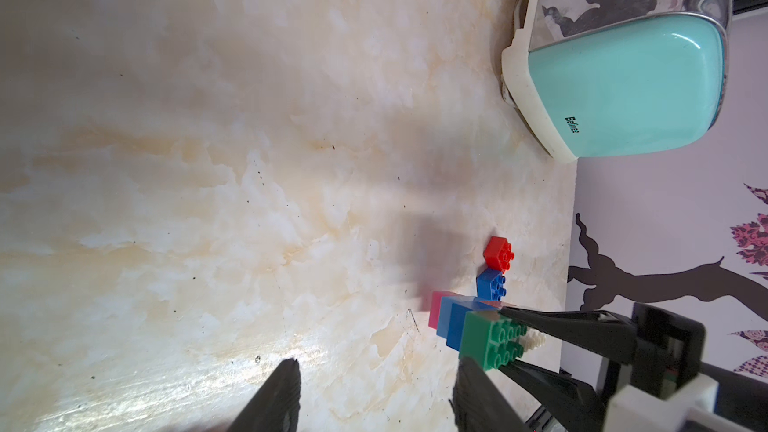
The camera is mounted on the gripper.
Q1. Is the gripper going to be short of the green brick at <490, 331> even after moving 0.04 m in the direction it points?
1: Yes 2: No
A1. 1

Q2. Which way should I jog the tool to line it up with the green brick at <490, 331>, left or right?
1: left 2: right
A2. 2

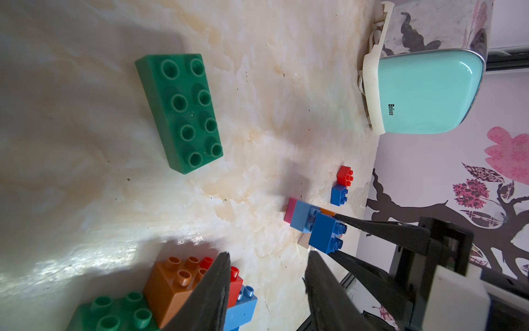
Q3. Is the gripper going to be short of the small blue brick at <328, 229> even after moving 0.1 m in the direction it points?
1: Yes 2: No
A3. 2

Q4. Which way should I jog the tool to line it up with the small blue brick at <328, 229>, left or right?
1: left 2: right
A4. 2

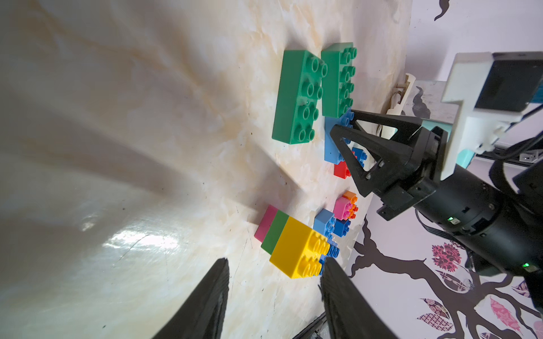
Q5. Is the gripper going to be short of the yellow brick at <302, 244> even after moving 0.01 m in the direction it points?
1: Yes 2: No
A5. 1

Q6. Which way should I jog the tool to line it up with the yellow brick at <302, 244>, left or right?
1: right 2: left
A6. 1

